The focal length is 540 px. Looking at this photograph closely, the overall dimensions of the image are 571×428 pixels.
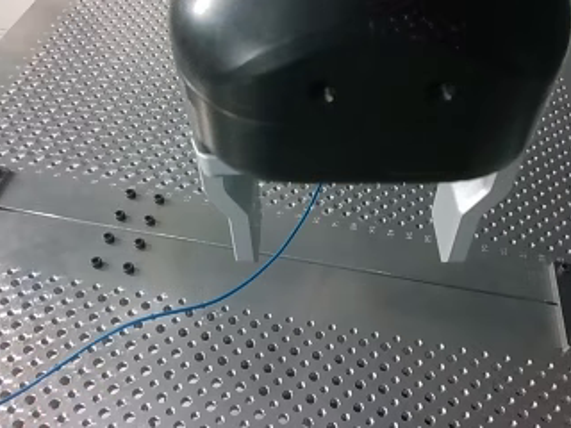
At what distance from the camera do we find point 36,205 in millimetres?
563

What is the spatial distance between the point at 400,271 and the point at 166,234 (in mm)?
237

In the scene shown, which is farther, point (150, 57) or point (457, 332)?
point (150, 57)

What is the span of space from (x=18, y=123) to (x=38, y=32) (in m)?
0.186

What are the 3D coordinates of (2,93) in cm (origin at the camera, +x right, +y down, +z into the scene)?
(-33.8, -14.4, 67.1)

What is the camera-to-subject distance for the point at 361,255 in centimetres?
54.7

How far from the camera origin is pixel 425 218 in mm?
585

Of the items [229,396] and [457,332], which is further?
[457,332]

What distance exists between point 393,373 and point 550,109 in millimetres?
463

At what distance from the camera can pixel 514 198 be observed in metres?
0.614

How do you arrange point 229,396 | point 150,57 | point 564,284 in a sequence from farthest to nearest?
point 150,57
point 564,284
point 229,396

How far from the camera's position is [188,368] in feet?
1.506

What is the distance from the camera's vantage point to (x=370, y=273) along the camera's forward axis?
0.534 metres

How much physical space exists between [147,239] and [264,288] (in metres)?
0.129

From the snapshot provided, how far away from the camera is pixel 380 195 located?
0.604 metres

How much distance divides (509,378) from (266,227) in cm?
27.1

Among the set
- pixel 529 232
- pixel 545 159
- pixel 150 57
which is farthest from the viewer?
pixel 150 57

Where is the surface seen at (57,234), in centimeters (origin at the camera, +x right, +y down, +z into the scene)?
(-22.2, 2.0, 54.1)

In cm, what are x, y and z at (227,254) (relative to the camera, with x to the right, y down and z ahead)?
(-5.7, 4.0, 53.8)

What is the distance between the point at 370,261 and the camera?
1.783 feet

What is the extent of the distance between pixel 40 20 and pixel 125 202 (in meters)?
0.368

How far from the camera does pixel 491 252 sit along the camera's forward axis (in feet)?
1.841

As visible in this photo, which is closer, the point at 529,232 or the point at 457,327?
the point at 457,327
